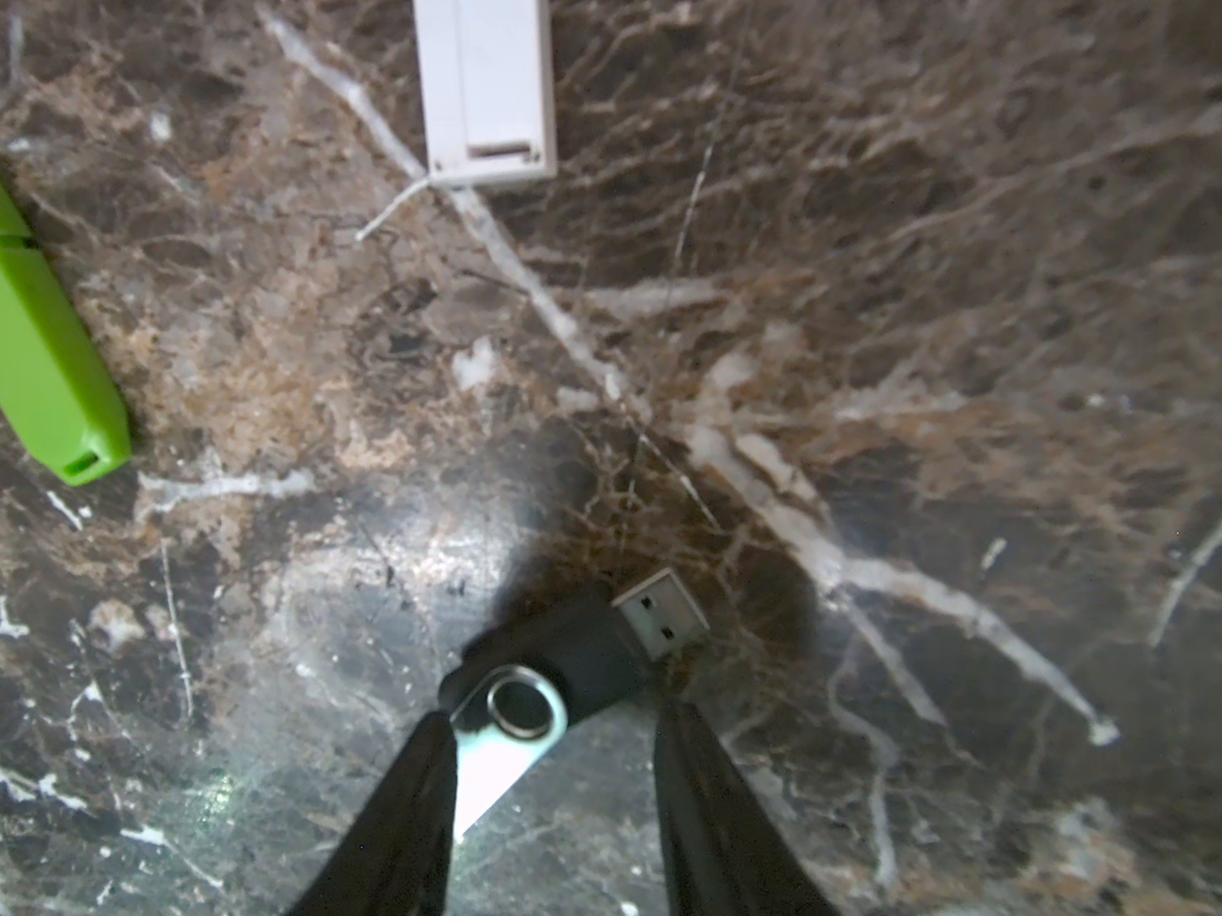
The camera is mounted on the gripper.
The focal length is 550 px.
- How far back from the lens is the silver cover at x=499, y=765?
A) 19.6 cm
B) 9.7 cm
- B) 9.7 cm
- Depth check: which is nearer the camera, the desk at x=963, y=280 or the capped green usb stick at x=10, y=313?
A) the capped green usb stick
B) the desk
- B) the desk
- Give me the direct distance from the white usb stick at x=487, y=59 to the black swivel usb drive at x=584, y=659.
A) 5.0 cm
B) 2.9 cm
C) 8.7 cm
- C) 8.7 cm
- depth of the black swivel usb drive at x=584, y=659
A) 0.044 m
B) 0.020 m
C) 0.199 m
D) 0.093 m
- D) 0.093 m
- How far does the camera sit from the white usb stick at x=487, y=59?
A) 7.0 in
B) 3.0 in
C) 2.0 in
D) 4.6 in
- B) 3.0 in
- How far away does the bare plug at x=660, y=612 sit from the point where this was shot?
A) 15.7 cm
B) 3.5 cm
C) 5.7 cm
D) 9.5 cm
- D) 9.5 cm
